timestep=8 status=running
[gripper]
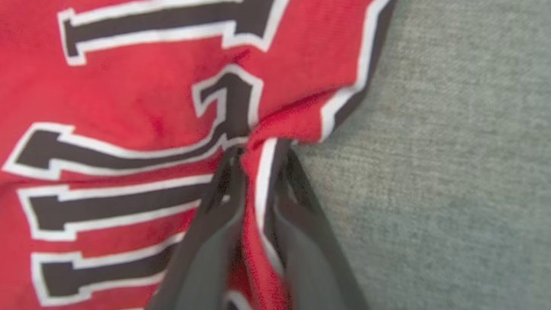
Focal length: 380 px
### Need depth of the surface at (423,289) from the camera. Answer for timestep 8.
Looks like 9.2 centimeters.

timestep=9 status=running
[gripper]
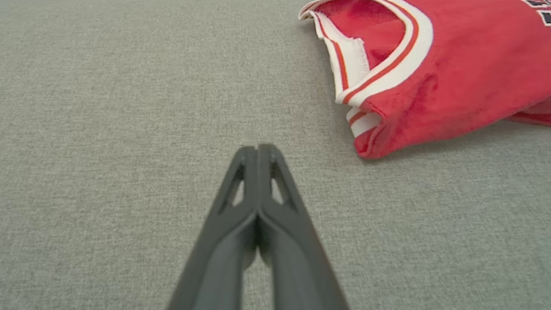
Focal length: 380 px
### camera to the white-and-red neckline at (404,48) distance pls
Its depth is about 23.0 centimeters.

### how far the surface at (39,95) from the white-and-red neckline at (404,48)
24.3 centimeters

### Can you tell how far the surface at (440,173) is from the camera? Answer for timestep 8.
It's about 9.1 centimeters away.

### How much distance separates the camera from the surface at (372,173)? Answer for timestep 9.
I'd estimate 22.0 centimeters.

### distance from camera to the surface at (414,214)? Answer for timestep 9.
Close to 20.5 centimeters.

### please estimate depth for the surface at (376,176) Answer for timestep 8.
Somewhere near 9.4 centimeters.

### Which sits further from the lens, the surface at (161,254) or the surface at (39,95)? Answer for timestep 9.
My answer is the surface at (39,95).

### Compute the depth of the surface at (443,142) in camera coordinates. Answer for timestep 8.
Roughly 9.2 centimeters.

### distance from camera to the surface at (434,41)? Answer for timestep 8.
Around 9.3 centimeters.

